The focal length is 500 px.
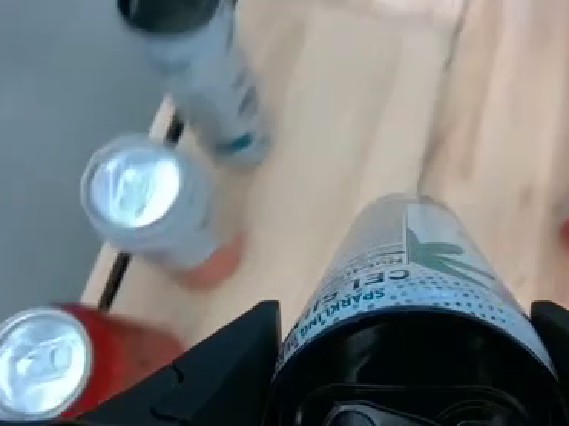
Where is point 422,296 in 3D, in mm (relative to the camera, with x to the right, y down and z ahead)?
(24, 14, 82)

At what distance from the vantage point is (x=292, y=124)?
0.42 meters

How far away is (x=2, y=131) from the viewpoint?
149.9 cm

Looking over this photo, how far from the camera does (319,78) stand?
1.410 ft

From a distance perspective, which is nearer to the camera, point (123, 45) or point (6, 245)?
point (6, 245)

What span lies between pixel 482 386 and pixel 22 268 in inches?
57.55

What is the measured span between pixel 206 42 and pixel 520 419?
24.9 cm

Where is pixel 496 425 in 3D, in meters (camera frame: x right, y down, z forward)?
(0.035, 0.035, 0.076)

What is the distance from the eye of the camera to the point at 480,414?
0.250 feet

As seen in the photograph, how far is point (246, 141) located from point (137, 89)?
1.23m

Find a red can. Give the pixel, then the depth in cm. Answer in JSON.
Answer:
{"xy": [40, 365], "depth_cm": 24.4}

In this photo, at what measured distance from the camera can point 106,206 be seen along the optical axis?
0.27 m

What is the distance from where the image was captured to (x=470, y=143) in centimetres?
43.9

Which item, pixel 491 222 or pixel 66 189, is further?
pixel 66 189

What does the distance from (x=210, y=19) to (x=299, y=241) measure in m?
0.17

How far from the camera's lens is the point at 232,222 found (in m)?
0.40

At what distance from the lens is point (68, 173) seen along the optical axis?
56.62 inches

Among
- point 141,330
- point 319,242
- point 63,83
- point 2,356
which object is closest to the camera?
point 2,356
